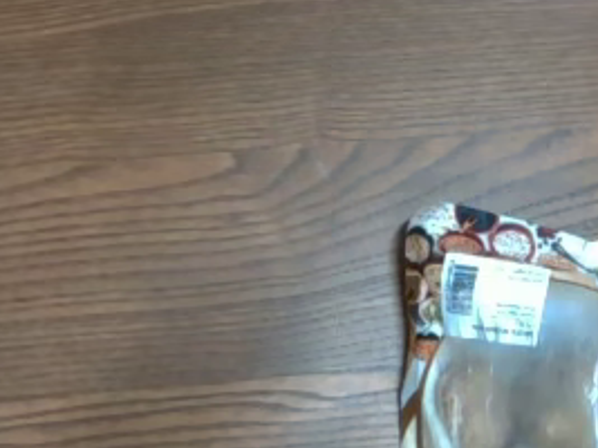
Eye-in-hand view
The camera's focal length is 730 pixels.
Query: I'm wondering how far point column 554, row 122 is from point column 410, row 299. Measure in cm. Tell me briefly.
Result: Straight line: 13.5 cm.
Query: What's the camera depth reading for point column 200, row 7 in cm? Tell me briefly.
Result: About 42.4 cm from the camera.
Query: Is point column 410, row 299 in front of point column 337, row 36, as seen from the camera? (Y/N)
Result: Y
